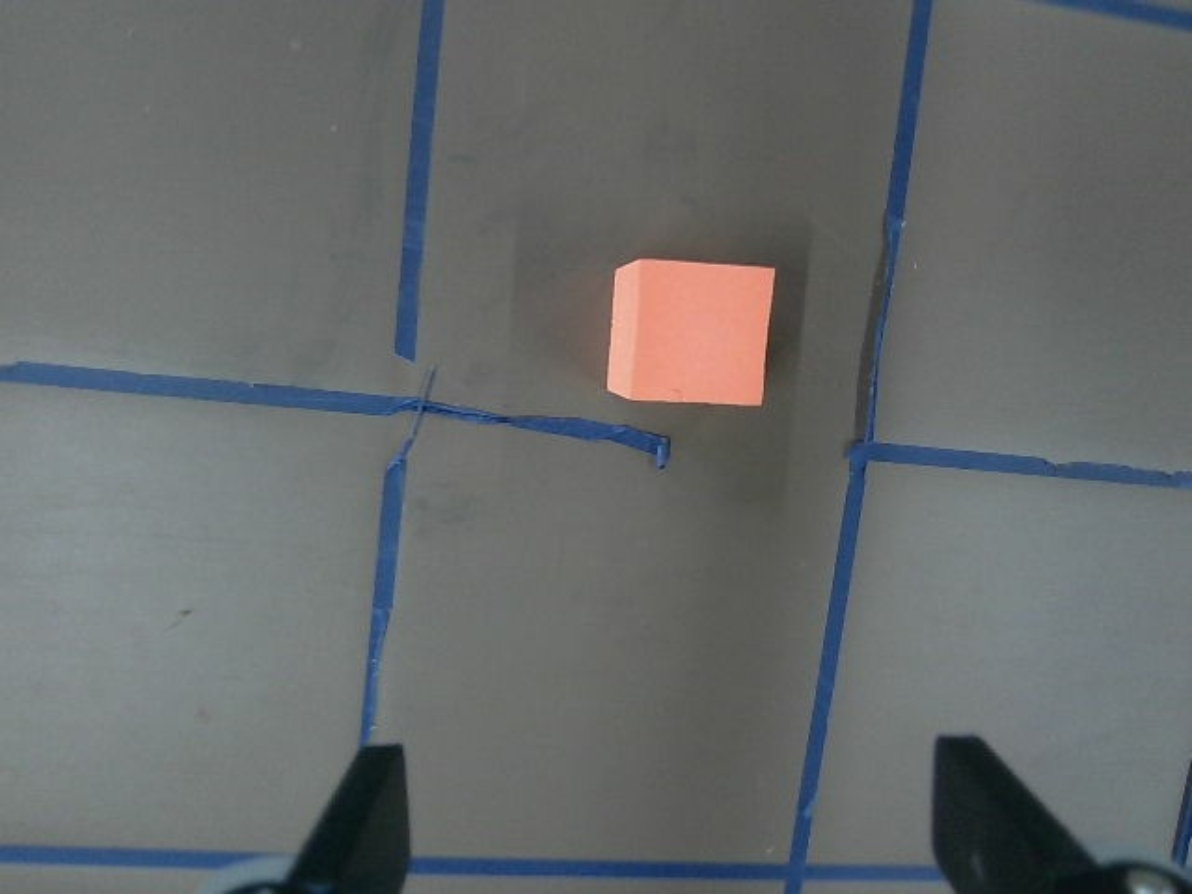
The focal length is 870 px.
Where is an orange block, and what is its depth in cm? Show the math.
Position in the image: (690, 321)
Edges: (685, 401), (695, 264)
Apparent span = √((695 - 685)² + (401 - 264)²) = 137 px
True span ≈ 5.9 cm
Distance from the camera = focal length · true span / apparent span = 870 · 5.9 / 137 = 37.5 cm
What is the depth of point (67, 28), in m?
0.377
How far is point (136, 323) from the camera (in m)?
0.398
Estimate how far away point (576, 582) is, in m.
0.443
